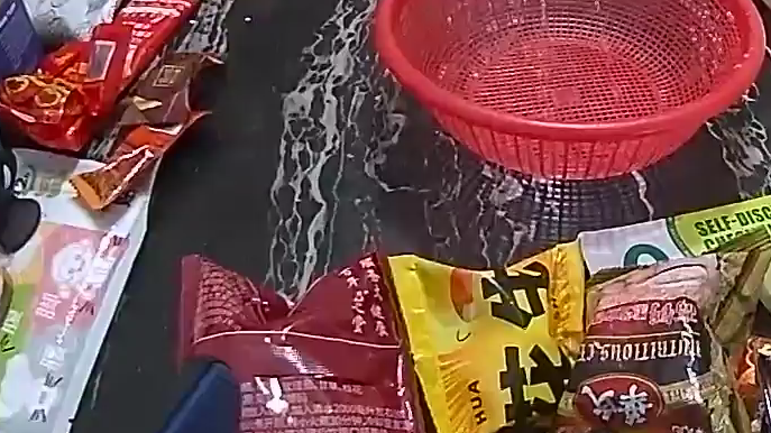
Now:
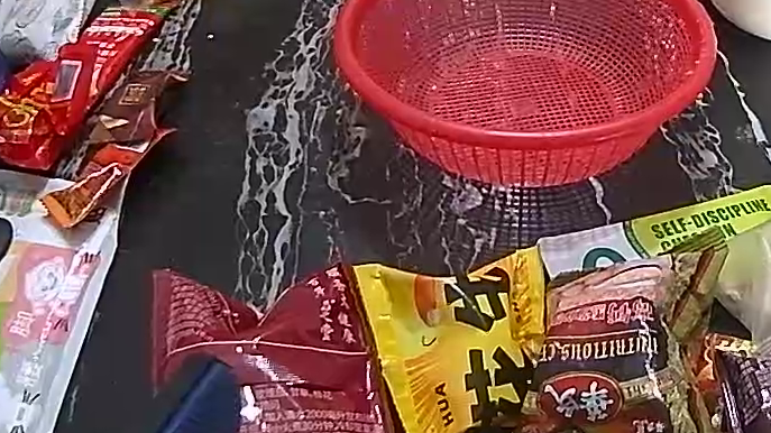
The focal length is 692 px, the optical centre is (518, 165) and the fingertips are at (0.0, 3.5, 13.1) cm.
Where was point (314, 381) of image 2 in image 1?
[344, 375]
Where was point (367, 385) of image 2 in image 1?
[398, 380]
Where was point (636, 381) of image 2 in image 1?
[677, 386]
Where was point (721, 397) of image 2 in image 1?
[761, 403]
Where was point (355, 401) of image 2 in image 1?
[385, 395]
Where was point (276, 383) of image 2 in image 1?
[304, 375]
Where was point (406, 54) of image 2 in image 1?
[447, 40]
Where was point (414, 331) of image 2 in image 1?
[449, 325]
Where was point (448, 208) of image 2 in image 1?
[487, 199]
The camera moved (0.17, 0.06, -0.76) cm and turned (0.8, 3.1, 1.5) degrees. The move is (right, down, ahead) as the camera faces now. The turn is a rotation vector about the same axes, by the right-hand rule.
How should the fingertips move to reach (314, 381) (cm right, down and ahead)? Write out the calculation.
In image 1: (344, 375)
Lens distortion: too large to triangulate
Depth ≈ 21.2 cm
Right of the camera ≈ -6.7 cm
Down from the camera ≈ 7.1 cm
From the fingertips = (right, down, depth) - fingertips = (-6.7, 7.1, 21.2) - (0.0, 3.5, 13.1) = (-6.7, 3.6, 8.1) cm
Is that point where the fingertips would close? no
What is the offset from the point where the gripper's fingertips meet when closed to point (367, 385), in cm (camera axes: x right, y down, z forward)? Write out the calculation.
In image 1: (398, 380)
Lens distortion: too large to triangulate
Depth ≈ 21.9 cm
Right of the camera ≈ -5.0 cm
Down from the camera ≈ 7.4 cm
From the fingertips = (right, down, depth) - fingertips = (-5.0, 7.4, 21.9) - (0.0, 3.5, 13.1) = (-5.0, 3.9, 8.8) cm
Is that point where the fingertips would close? no
